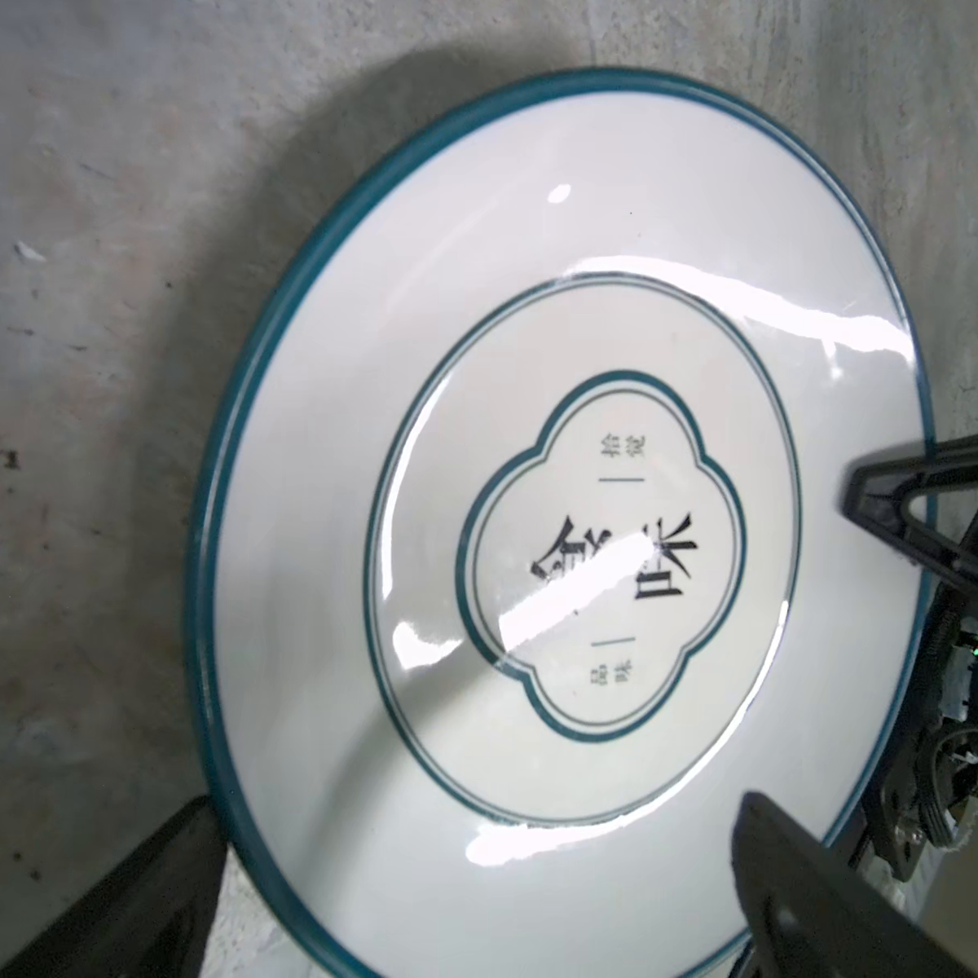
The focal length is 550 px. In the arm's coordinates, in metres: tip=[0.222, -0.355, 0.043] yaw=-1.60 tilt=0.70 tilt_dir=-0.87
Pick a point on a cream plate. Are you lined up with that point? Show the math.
Cream plate: pixel (548, 616)
Going straight down, the gripper lands at: (404, 754)
Error right in the image ~ 0.037 m
Error up in the image ~ 0.024 m
Image right, in the arm's axes = (cos(yaw), sin(yaw)) = (cos(-1.60), sin(-1.60)) = (-0.029, -1.000)
Image up, in the arm's axes = (-sin(yaw), cos(yaw)) = (1.000, -0.029)
Move = error right * image right + error up * image up = 0.037 * (-0.029, -1.000) + 0.024 * (1.000, -0.029) = (0.023, -0.038) m
Goal = tip + move = (0.222, -0.355) + (0.023, -0.038) = (0.245, -0.393) m
Length of the move = sqrt(0.023**2 + (-0.038)**2) = 0.044 m
Lined up (within 0.02 m)? 0.044 >= 0.02, so no
